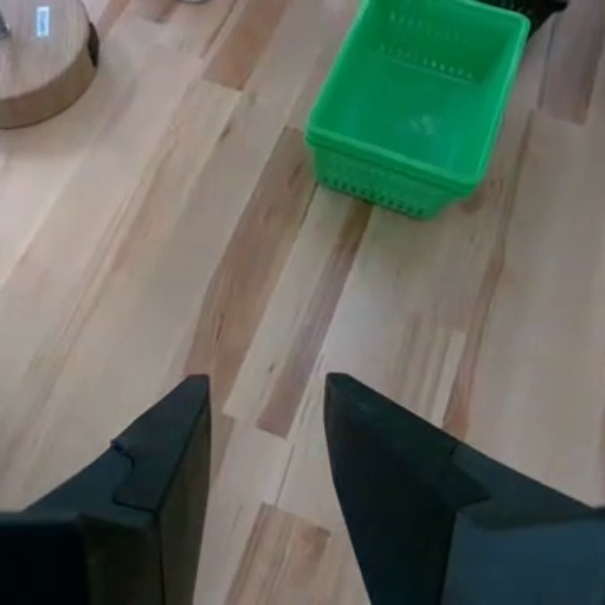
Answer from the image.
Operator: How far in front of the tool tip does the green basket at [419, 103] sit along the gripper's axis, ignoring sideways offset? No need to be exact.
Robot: About 0.37 metres, forward only.
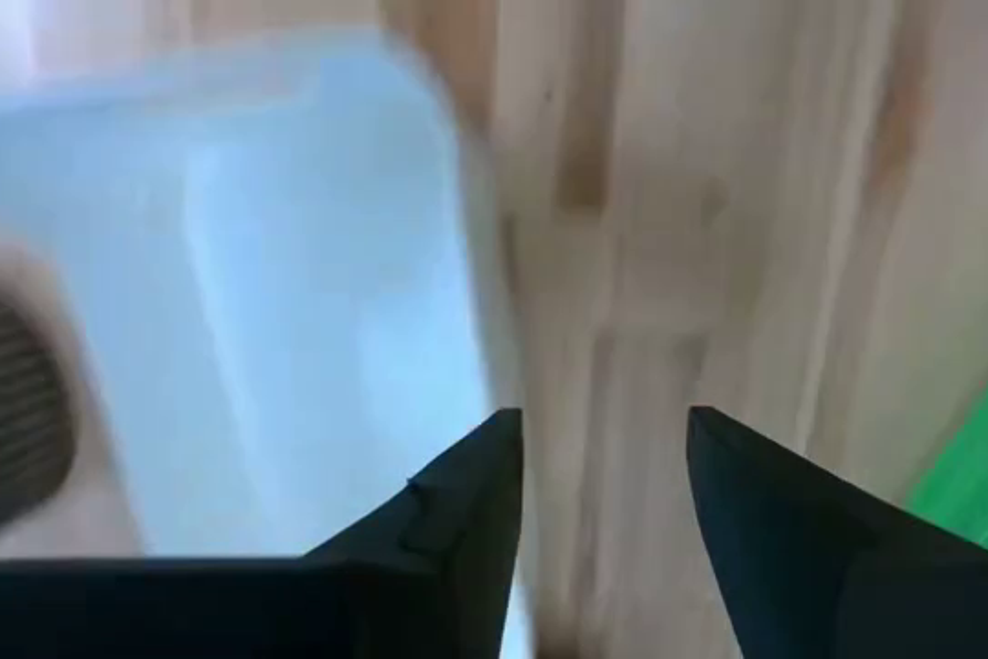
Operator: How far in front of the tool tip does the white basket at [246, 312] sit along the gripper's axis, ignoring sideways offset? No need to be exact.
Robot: About 0.14 metres, forward only.
